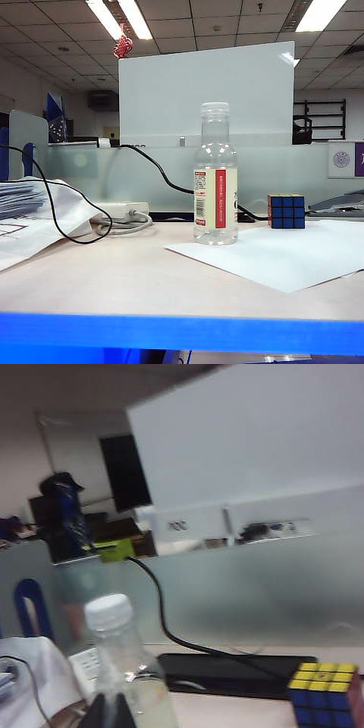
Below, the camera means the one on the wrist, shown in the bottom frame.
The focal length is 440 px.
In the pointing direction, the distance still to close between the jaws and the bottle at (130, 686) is 0.188 meters.
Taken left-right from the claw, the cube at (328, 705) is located 0.177 meters right.
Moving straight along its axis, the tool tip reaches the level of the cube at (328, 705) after 0.216 meters.
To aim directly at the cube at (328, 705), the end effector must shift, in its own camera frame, down.
